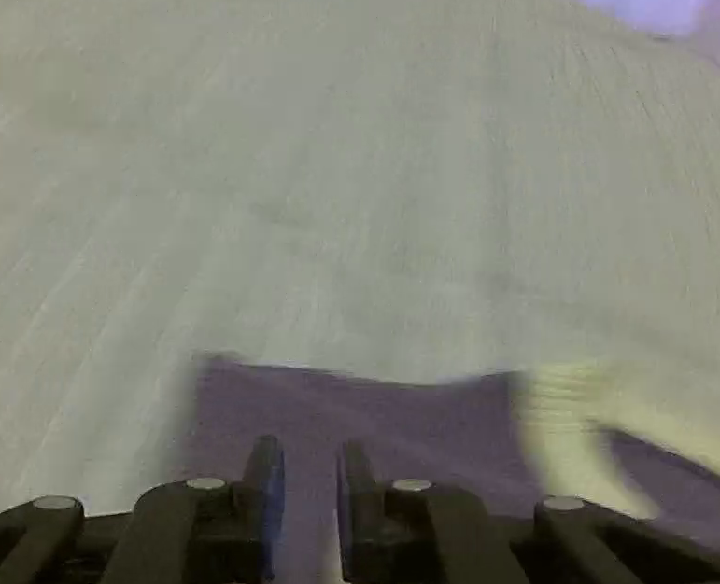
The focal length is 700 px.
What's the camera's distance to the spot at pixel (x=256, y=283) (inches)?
11.6 in
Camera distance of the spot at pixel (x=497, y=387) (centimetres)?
29.1 cm
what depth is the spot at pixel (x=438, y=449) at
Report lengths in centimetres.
25.5 cm
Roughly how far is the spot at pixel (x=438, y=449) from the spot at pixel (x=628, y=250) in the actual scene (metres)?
0.240 m
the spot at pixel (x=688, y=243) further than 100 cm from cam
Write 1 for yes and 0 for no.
0
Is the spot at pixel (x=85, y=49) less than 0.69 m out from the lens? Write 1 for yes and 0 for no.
1
